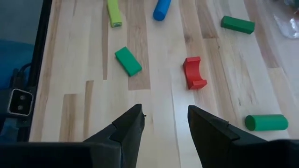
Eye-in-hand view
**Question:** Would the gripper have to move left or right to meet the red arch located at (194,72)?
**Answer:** right

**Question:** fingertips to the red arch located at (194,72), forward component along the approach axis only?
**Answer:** 8.2 inches

